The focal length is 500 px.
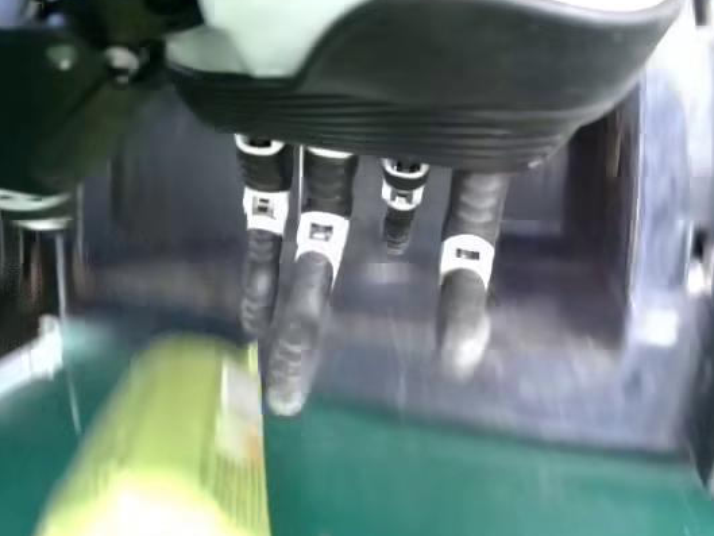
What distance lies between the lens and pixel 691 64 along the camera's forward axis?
15.2cm

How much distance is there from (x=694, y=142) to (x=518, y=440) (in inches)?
5.91

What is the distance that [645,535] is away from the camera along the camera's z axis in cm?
14.5

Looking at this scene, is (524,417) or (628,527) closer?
(628,527)

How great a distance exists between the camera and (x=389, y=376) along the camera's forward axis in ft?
0.786

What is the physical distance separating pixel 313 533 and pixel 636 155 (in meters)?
0.190

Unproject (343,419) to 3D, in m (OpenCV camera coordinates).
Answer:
(-0.007, 0.078, 0.247)

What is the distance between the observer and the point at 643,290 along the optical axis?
179mm

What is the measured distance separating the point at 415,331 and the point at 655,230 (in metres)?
0.118

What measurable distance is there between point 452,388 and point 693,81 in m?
0.169

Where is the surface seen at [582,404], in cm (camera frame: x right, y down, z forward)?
(9.8, 6.0, 19.8)

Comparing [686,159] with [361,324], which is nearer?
[686,159]

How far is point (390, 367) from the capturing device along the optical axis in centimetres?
23.9

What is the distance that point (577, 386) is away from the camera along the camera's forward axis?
0.650 feet

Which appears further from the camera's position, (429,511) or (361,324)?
(361,324)

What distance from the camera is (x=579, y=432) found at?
0.655 ft

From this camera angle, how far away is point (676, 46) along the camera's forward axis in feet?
0.505

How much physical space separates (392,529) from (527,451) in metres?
0.078

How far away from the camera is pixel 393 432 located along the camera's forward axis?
234mm

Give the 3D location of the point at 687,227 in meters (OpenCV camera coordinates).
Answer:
(0.130, -0.015, 0.166)

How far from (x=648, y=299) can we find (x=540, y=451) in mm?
84
